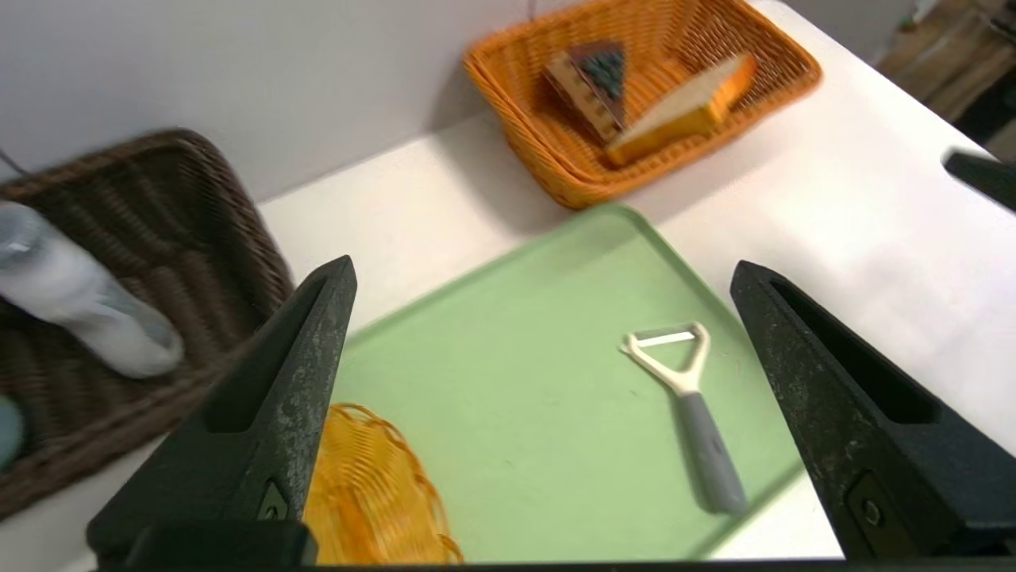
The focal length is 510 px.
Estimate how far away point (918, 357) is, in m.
0.424
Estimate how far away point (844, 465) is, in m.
0.083
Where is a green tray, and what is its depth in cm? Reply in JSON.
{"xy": [530, 414], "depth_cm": 38.5}
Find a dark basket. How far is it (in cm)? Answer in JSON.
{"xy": [146, 201], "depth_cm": 37.7}
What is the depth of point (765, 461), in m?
0.376
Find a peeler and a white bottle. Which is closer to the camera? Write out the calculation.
Peeler: pixel (721, 481), depth ≈ 34.8 cm
White bottle: pixel (58, 283), depth ≈ 27.3 cm
Compare the depths: 27.3 < 34.8
Closer: white bottle
